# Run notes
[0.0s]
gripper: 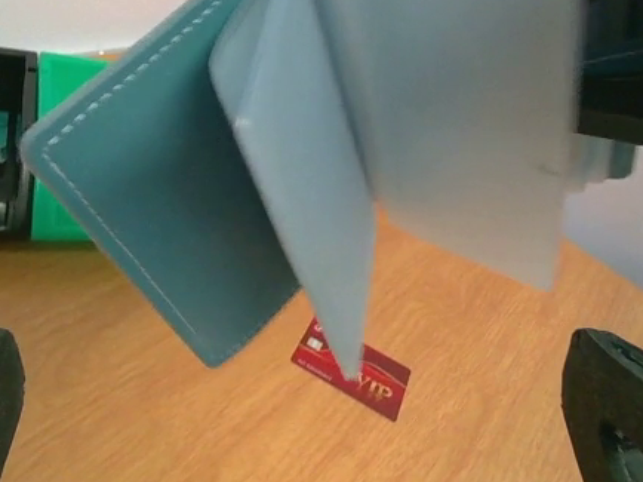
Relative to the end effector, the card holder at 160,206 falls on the left.
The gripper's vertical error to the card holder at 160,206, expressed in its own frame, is 7 millimeters up.
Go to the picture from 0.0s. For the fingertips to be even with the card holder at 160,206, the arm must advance 38 millimeters.
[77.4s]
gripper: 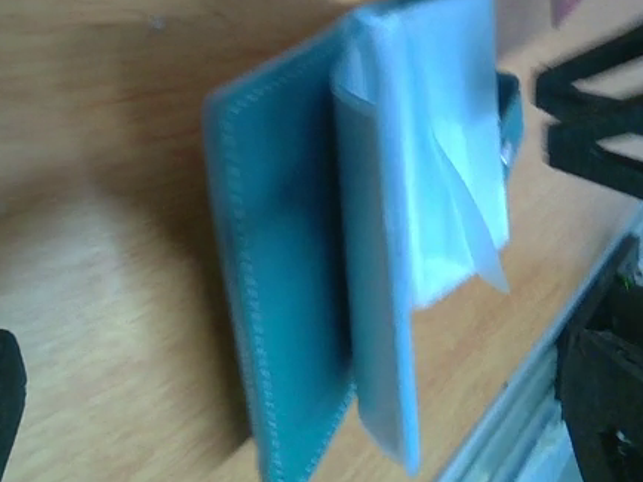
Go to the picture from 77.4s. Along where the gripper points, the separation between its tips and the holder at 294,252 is 33 millimeters.
